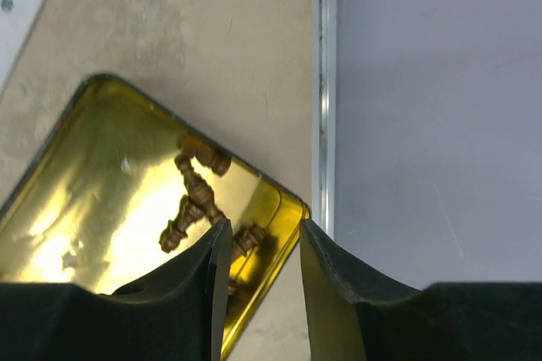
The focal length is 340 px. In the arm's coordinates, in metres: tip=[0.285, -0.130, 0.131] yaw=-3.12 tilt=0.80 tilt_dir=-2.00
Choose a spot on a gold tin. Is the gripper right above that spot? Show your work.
Gold tin: pixel (78, 226)
Going straight down, the gripper lands at: (206, 184)
Error right in the picture ≈ -0.088 m
Error up in the picture ≈ -0.024 m
Picture right, in the arm's axes = (cos(yaw), sin(yaw)) = (cos(-3.12), sin(-3.12)) = (-1.000, -0.022)
Picture up, in the arm's axes = (-sin(yaw), cos(yaw)) = (0.022, -1.000)
Move = error right × picture right + error up × picture up = -0.088 × (-1.000, -0.022) + (-0.024) × (0.022, -1.000) = (0.087, 0.026) m
Target = tip + move = (0.285, -0.130) + (0.087, 0.026) = (0.372, -0.104) m
Distance to move = √(0.087² + 0.026²) = 0.091 m
Lined up (within 0.02 m)? 0.091 ≥ 0.02, so no
